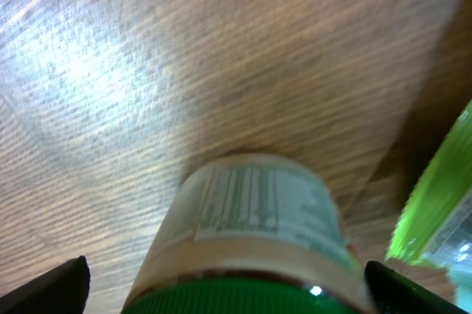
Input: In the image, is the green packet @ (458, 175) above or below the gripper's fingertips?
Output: above
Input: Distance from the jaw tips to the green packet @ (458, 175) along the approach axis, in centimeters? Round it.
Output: 1 centimeter
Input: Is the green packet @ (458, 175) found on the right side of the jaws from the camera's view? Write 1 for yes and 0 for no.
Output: 1
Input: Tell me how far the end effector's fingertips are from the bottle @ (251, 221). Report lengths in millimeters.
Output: 26 millimeters
